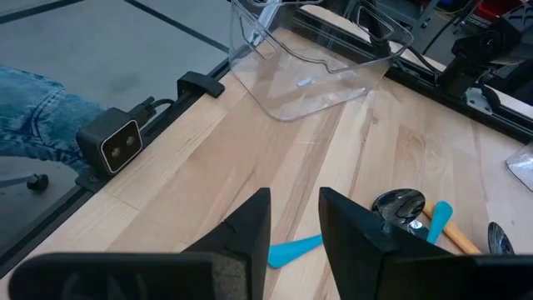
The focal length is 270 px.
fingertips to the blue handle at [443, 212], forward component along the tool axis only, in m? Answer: 0.187 m
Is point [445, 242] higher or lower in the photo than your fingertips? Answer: lower
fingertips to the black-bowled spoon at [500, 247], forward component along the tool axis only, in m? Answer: 0.154 m
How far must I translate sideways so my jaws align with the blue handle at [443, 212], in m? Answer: 0.207 m right
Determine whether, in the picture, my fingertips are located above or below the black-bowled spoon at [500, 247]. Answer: above
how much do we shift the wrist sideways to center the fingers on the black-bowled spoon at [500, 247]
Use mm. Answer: 260 mm right
